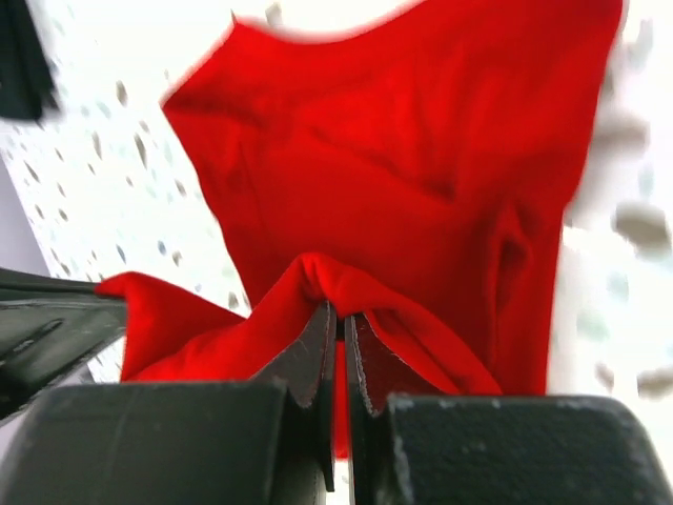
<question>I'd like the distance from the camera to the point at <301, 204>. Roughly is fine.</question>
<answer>25 cm</answer>
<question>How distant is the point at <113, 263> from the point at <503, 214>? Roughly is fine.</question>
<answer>44 cm</answer>
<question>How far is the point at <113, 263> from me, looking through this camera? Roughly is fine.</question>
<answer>46 cm</answer>
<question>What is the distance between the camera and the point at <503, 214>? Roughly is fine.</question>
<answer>18 cm</answer>
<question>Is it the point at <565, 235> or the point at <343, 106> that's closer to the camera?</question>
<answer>the point at <565, 235></answer>
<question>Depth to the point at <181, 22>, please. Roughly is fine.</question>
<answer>26 cm</answer>
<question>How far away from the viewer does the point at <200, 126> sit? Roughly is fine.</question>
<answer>26 cm</answer>
